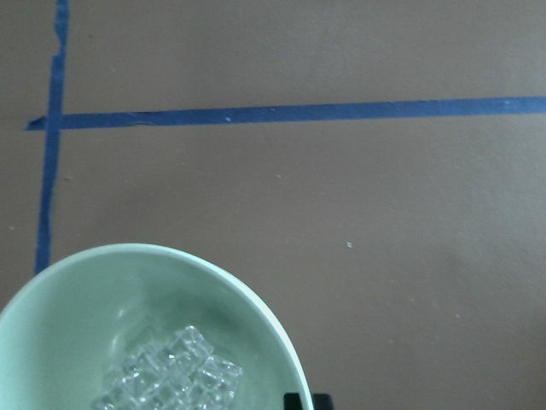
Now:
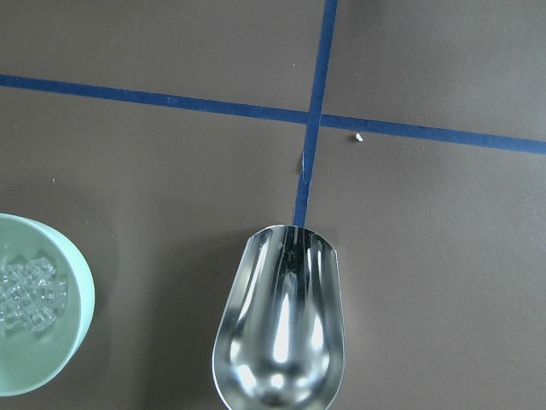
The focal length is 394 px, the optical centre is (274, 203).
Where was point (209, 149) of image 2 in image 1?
out of view
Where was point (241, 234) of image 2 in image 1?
out of view
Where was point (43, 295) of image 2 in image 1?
out of view
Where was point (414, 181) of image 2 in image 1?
out of view
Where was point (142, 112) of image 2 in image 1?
[470, 126]
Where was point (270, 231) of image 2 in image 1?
out of view
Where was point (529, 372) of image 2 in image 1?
out of view
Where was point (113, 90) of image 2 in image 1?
[420, 102]
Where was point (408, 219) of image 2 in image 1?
out of view
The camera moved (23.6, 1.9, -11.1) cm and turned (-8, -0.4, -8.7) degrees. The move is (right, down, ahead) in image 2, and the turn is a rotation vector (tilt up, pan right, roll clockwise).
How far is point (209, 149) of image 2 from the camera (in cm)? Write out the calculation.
Same point in image 1: out of view, so can't triangulate
Depth ≈ 33.1 cm
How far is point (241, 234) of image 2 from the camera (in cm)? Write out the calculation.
Same point in image 1: out of view, so can't triangulate
Depth ≈ 33.1 cm
